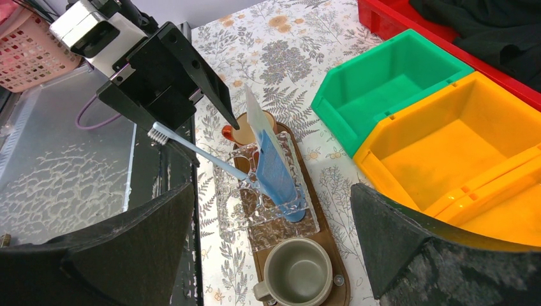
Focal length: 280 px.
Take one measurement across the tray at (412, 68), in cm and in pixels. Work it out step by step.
Physical size: about 18.4 cm
Opposite edges: (325, 124), (437, 46)
Size in the image = sqrt((437 - 325)^2 + (124 - 46)^2) = 136 px
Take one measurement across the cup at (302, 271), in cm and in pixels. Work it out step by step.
Physical size: about 6.7 cm
Opposite edges: (263, 271), (332, 271)
Size in the image = 332 - 263 = 69 px
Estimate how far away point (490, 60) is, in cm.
33.2
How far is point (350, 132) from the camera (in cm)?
38.0
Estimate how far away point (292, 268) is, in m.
0.309
